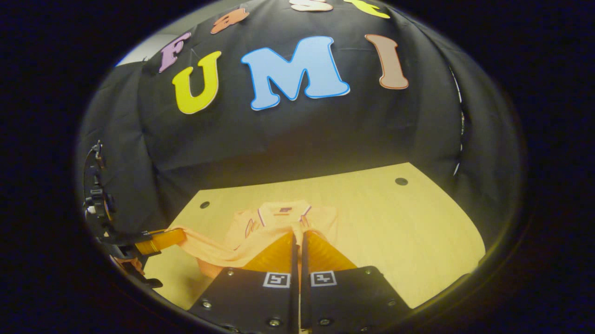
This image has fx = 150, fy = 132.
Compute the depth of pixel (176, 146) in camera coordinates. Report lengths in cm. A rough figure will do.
About 54 centimeters

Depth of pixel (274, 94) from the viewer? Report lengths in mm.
About 440 millimeters

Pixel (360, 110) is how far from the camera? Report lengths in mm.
About 460 millimeters

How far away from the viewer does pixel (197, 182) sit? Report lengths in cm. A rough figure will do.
About 65 centimeters

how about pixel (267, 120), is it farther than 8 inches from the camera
Yes

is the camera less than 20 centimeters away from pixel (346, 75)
No

